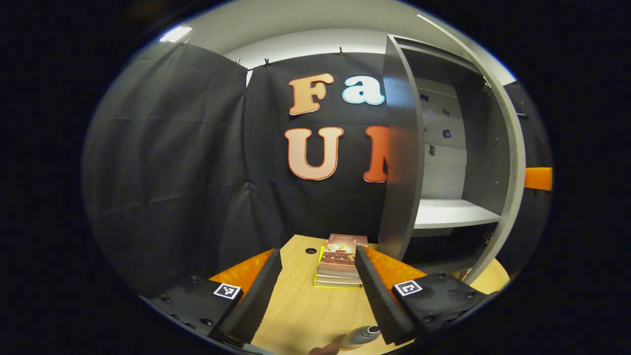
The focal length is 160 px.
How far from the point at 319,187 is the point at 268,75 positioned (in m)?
0.995

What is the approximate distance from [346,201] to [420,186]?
563 millimetres

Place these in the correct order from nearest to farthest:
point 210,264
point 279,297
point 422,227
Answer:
1. point 422,227
2. point 279,297
3. point 210,264

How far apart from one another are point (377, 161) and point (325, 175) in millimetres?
290

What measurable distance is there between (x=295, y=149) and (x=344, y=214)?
500 millimetres

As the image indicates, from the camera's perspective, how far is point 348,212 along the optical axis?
83.5 centimetres

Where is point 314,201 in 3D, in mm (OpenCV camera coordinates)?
(1, 140, 883)

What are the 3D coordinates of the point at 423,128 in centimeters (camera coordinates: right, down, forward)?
(23.3, -12.5, 26.3)

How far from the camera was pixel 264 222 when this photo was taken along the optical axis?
94.4 centimetres

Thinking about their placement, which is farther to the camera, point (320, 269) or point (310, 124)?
point (310, 124)

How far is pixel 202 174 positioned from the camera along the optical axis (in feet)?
2.146

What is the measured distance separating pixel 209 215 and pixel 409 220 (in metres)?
0.870

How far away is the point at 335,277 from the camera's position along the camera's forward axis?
1.445 feet

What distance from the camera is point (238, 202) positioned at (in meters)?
0.854

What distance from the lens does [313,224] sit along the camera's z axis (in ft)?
2.966

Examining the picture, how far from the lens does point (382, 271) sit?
0.303 ft

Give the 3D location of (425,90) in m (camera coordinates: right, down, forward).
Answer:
(0.504, -0.459, 0.471)

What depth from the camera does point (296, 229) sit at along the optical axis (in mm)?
939

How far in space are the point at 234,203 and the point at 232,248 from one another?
0.318 meters

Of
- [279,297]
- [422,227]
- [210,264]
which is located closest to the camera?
[422,227]

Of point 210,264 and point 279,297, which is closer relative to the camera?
point 279,297

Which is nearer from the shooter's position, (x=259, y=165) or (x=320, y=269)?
(x=320, y=269)

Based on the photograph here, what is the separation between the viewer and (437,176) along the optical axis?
1.685ft
